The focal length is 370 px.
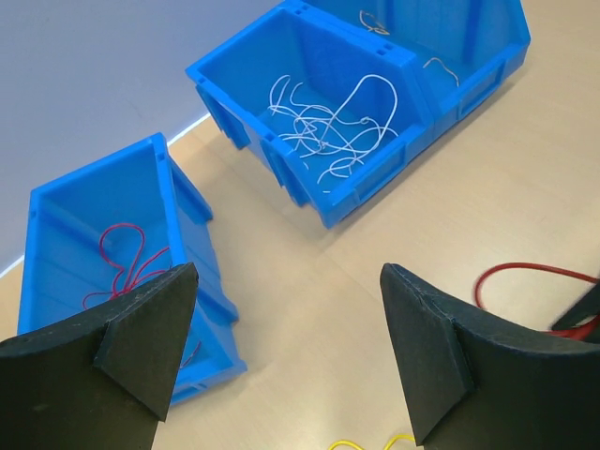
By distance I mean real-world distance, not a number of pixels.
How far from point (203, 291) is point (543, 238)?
12.36 inches

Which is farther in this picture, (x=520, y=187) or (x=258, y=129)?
(x=520, y=187)

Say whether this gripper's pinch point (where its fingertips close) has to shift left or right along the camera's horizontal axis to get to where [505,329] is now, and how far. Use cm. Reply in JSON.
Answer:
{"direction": "right", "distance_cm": 5.1}

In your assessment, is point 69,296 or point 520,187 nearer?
point 69,296

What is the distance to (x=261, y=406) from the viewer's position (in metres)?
0.33

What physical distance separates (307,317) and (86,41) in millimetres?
382

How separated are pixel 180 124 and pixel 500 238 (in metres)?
0.44

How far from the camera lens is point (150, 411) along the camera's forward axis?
4.23 inches

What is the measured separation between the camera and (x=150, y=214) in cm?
44.0

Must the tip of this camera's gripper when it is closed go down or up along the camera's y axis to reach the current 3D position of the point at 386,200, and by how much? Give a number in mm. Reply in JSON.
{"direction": "up", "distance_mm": 49}

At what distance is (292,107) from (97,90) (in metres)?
0.24

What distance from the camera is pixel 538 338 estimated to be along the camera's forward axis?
72 mm

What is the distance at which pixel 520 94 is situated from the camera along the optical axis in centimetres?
42.8

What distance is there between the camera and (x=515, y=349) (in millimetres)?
62

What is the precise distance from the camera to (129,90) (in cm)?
45.9

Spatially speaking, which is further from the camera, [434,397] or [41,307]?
[41,307]

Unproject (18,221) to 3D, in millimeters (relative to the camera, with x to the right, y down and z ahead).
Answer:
(-364, -11, 464)

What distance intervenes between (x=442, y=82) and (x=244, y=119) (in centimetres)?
27.1

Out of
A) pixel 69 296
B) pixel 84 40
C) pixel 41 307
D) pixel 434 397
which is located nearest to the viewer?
pixel 434 397

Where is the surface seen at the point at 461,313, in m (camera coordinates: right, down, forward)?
(0.040, 0.021, 0.091)

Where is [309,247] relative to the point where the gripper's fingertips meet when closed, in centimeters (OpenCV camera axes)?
(1.4, 0.2, 24.6)

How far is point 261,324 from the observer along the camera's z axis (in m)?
0.36

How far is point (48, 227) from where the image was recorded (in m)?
0.36

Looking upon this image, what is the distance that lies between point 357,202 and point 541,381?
0.32 metres

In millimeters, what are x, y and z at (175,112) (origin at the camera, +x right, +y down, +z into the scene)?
(-180, -168, 518)

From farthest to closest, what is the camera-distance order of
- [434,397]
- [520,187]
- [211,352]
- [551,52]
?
1. [551,52]
2. [520,187]
3. [211,352]
4. [434,397]

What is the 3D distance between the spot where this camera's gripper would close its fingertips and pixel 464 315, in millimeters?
75
